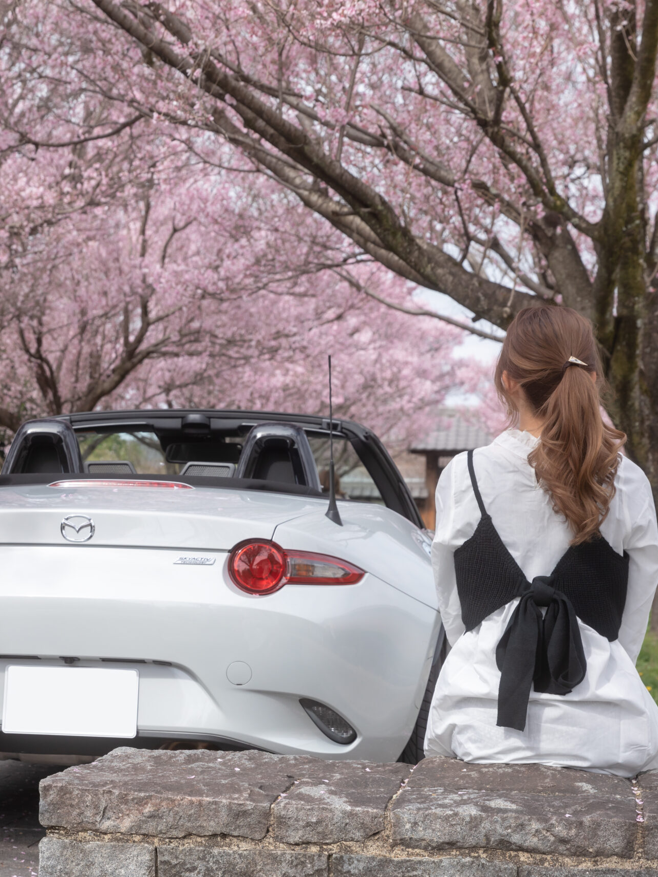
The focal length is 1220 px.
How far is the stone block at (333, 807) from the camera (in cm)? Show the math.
Edges: (276, 839), (409, 767)
Actual size ~ 25.9 cm
Size in the image = sqrt((409 - 276)**2 + (839 - 767)**2) = 151 px
Distance = focal length * actual size / size in the image = 1220 * 25.9 / 151 = 209.3 cm
